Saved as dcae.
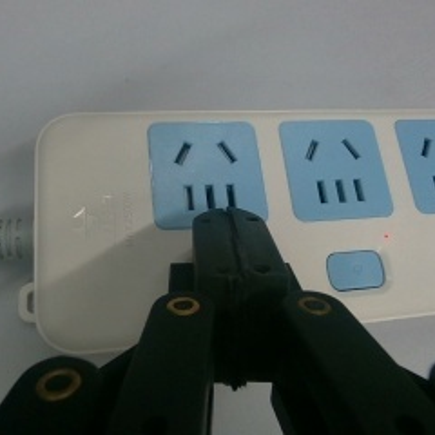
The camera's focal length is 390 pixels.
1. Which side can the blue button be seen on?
right
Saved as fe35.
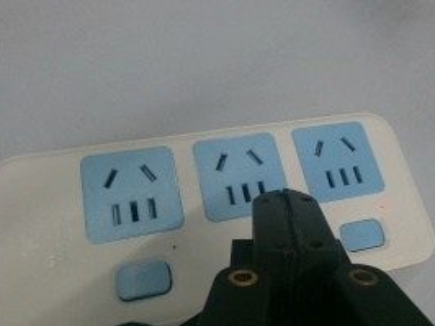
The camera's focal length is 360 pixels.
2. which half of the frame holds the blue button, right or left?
left
